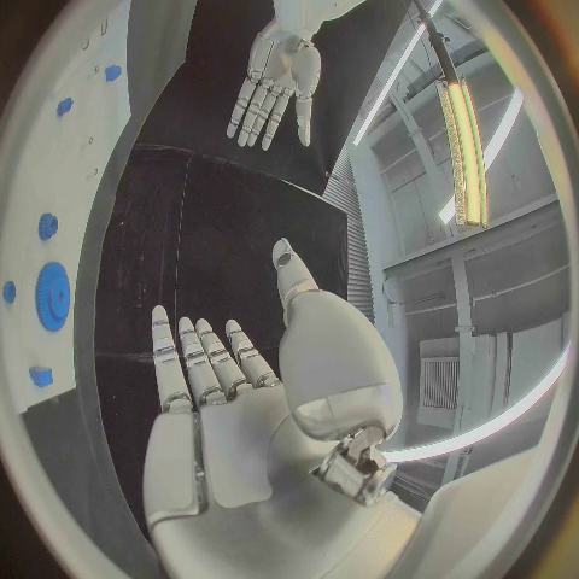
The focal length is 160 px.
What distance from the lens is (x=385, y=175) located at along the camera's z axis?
7.714 feet

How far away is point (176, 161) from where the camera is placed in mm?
528

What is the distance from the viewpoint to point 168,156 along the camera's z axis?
0.51 m

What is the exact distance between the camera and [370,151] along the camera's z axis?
2.29 m
